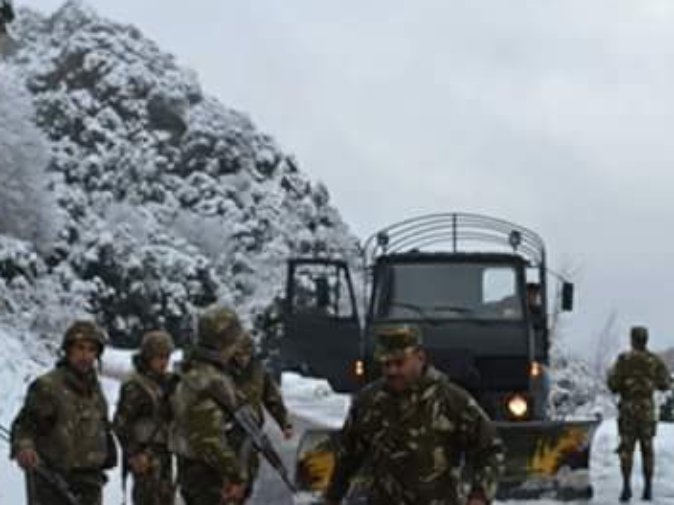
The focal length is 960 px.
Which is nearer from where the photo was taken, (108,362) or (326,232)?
(108,362)

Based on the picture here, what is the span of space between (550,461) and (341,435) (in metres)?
5.30

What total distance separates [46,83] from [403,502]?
73225mm

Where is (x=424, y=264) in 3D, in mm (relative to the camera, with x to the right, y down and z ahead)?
(999, 144, 10924)

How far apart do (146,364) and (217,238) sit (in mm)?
49045

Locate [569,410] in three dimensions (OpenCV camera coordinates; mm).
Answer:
(8131, 5534, 32742)

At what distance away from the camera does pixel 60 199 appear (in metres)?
38.2

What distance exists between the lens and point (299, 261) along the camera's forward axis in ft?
33.9

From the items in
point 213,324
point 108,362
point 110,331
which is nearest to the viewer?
point 213,324

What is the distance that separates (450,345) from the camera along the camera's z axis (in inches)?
399

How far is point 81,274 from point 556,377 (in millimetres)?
18552

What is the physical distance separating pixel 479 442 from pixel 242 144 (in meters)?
62.7

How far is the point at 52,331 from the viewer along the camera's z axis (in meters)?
28.8

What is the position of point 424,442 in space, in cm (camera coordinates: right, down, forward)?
(43, 93, 465)

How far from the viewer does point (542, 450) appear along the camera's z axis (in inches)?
375

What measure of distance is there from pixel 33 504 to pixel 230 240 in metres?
51.0

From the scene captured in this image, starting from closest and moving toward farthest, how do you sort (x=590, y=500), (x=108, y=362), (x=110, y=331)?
(x=590, y=500), (x=108, y=362), (x=110, y=331)

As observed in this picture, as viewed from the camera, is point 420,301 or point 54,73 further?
point 54,73

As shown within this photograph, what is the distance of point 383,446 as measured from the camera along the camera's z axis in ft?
15.5

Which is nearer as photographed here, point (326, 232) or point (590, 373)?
point (590, 373)

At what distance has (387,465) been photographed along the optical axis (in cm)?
468

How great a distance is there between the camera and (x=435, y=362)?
988 cm

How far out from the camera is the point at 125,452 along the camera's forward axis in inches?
298
